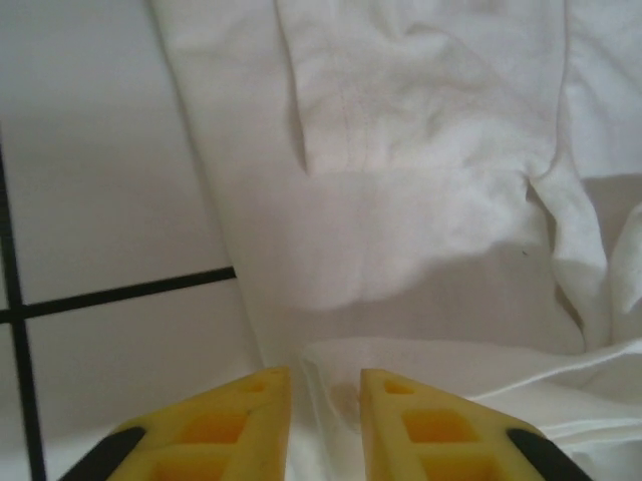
Can you tell me whether the point at <397, 152> or the point at <60, 303> is closer to the camera?
(1) the point at <60, 303>
(2) the point at <397, 152>
1
When you look at this picture and think about how far things are from the camera, which would you say is nearer, the point at <258, 395> or the point at <75, 449>?
(1) the point at <258, 395>
(2) the point at <75, 449>
1
What's the depth to the point at <331, 76>?
(1) 0.07 metres
(2) 0.14 metres
2
what is distance of the point at <493, 248> to the camera
(1) 0.33 metres
(2) 1.58 metres
(3) 0.72 metres
(4) 0.15 metres
4
